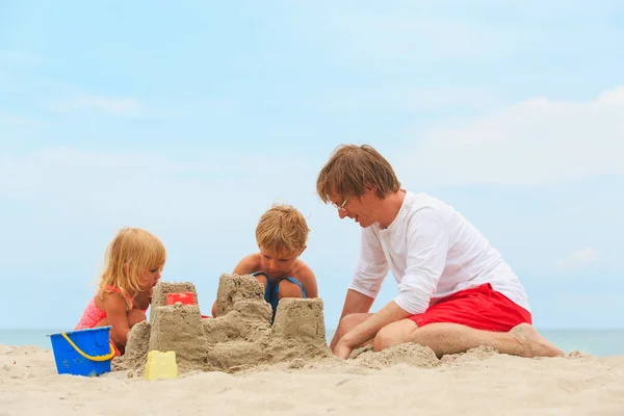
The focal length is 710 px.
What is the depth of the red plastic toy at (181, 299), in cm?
431.6
